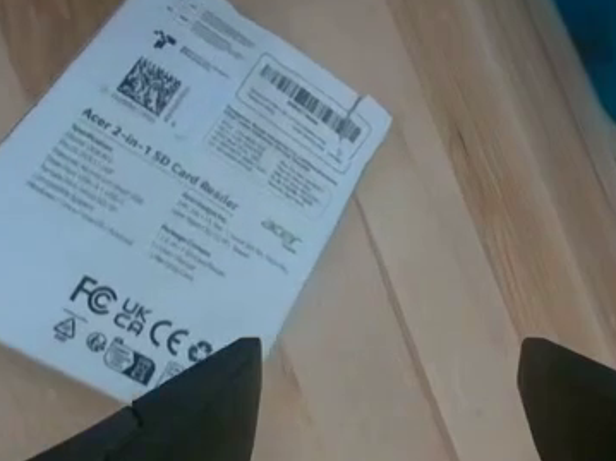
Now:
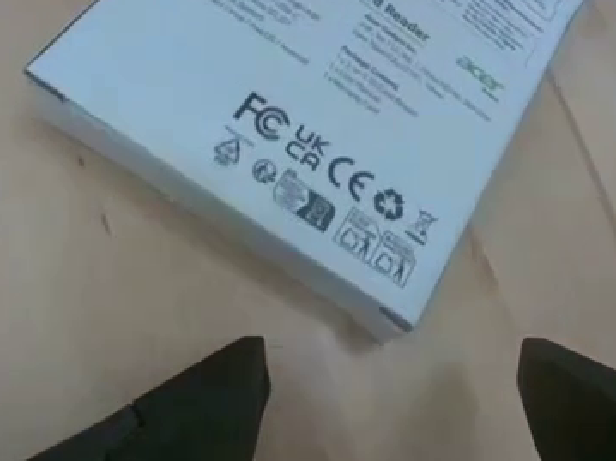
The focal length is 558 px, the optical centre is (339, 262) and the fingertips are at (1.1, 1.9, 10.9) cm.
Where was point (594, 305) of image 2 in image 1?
[378, 398]
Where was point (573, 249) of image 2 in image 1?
[364, 357]
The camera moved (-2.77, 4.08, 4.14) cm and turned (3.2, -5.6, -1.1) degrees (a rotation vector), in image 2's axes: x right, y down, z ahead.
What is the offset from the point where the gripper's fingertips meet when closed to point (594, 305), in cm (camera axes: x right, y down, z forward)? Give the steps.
Same point in image 1: (378, 398)
Lens distortion: small
With the camera's turn undone = (378, 398) rotated by (-3.2, 5.6, 1.1) degrees = (431, 435)
Parallax in x = 431 - 594 = -163 px
Pixels from centre = 431 - 339 = 92 px
Depth = (focal length * move right - pixels from centre * move ahead) / parallax = (558 * (-2.77) - 92 * 4.14) / (-163) = (-1545.66 - 380.88) / (-163) = -1926.54 / (-163) = 11.8 cm
Right of the camera = (x - centre x) * depth / focal length = (594 - 339) * 11.8 / 558 = 5.4 cm
Down from the camera = (y - centre y) * depth / focal length = (305 - 262) * 11.8 / 558 = 0.9 cm
From the fingertips = (right, down, depth) - fingertips = (5.4, 0.9, 11.8) - (1.1, 1.9, 10.9) = (4.3, -1.0, 0.9) cm
Between the fingers? maybe
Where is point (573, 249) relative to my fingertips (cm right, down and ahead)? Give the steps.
Same point in image 1: (364, 357)
Lens distortion: small
With the camera's turn undone = (364, 357) rotated by (-3.2, 5.6, 1.1) degrees = (417, 391)
Parallax in x = 417 - 573 = -156 px
Pixels from centre = 417 - 339 = 78 px
Depth = (focal length * move right - pixels from centre * move ahead) / parallax = (558 * (-2.77) - 78 * 4.14) / (-156) = (-1545.66 - 322.92) / (-156) = -1868.58 / (-156) = 12.0 cm
Right of the camera = (x - centre x) * depth / focal length = (573 - 339) * 12.0 / 558 = 5.0 cm
Down from the camera = (y - centre y) * depth / focal length = (249 - 262) * 12.0 / 558 = -0.3 cm
From the fingertips = (right, down, depth) - fingertips = (5.0, -0.3, 12.0) - (1.1, 1.9, 10.9) = (3.9, -2.2, 1.1) cm
Between the fingers? no
